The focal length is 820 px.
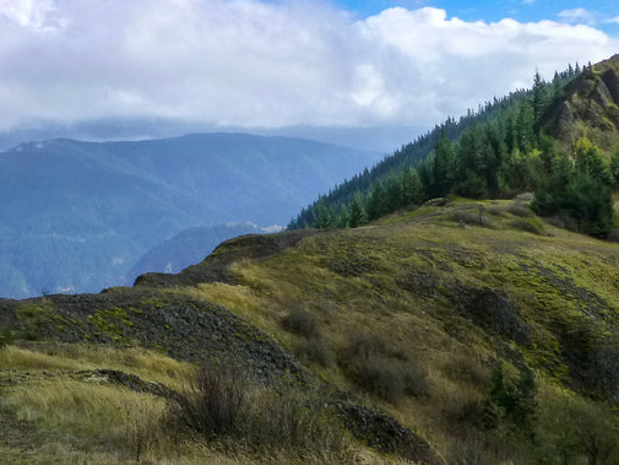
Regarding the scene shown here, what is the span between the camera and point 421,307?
39.8 m

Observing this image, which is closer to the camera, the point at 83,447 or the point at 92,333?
the point at 83,447

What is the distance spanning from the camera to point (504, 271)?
4582 centimetres

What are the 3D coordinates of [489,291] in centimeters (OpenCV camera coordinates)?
(867, 287, 4160)

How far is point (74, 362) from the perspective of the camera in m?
19.3

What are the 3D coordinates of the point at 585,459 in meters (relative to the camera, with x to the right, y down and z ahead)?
(6.34, 5.27, 20.13)

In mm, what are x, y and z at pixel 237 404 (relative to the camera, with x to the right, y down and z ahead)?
(-1161, 2753, 13171)

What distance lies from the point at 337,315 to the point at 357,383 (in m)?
5.43

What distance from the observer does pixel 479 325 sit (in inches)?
1554

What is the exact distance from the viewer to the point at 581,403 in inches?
1336

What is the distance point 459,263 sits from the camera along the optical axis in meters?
46.1

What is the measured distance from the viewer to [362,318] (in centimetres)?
3622

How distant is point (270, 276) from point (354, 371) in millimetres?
9980

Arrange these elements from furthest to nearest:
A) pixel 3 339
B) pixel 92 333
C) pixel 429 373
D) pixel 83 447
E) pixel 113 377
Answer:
pixel 429 373, pixel 92 333, pixel 3 339, pixel 113 377, pixel 83 447

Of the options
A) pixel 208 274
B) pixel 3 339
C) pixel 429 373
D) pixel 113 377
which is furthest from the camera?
pixel 208 274

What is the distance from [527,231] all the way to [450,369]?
3048 cm

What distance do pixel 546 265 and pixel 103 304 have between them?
27.4 meters

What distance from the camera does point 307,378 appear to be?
1103 inches

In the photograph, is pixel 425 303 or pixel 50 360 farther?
pixel 425 303

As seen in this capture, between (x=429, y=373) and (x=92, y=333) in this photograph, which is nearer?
(x=92, y=333)

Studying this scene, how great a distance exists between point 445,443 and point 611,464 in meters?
8.27

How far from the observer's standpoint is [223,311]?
31.5 metres

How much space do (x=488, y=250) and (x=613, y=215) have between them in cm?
2476
